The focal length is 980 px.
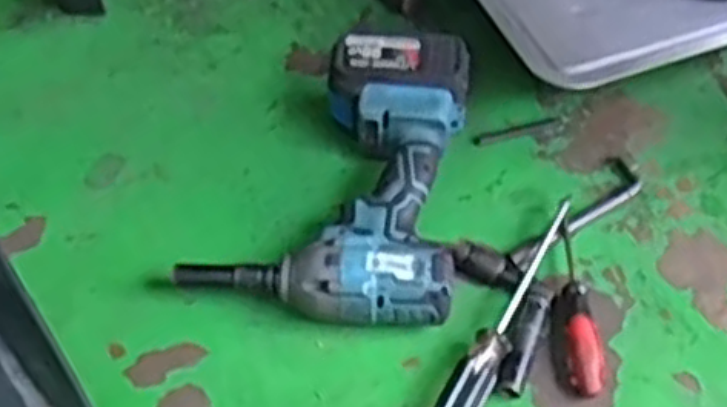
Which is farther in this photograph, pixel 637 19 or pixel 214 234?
pixel 637 19

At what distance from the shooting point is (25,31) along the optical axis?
920 mm

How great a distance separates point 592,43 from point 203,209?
0.38m

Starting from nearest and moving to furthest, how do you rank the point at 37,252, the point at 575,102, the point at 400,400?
the point at 400,400
the point at 37,252
the point at 575,102

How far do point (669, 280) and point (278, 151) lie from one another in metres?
0.34

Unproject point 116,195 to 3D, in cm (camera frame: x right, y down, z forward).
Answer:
(-20.5, -0.6, 81.4)

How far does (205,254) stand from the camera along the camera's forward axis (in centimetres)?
77.9

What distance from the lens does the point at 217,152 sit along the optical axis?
0.84 metres

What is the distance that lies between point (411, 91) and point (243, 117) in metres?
0.16

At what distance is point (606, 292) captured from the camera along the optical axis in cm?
75.1

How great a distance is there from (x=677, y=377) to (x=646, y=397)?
0.095ft

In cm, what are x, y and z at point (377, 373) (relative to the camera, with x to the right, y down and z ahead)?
(1.0, 12.3, 71.1)

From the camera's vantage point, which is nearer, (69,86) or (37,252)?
(37,252)

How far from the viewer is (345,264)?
27.59 inches

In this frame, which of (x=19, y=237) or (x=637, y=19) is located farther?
(x=637, y=19)

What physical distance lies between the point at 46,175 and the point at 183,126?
0.399ft

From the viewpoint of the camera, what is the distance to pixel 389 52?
2.632ft

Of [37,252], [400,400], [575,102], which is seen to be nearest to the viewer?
[400,400]

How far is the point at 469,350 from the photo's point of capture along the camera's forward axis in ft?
2.29

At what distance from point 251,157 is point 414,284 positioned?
8.50 inches

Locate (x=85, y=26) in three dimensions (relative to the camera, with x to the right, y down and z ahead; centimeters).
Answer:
(-26.2, -16.7, 92.4)

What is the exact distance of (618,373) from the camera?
710 millimetres

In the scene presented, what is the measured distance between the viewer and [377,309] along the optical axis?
0.70 metres
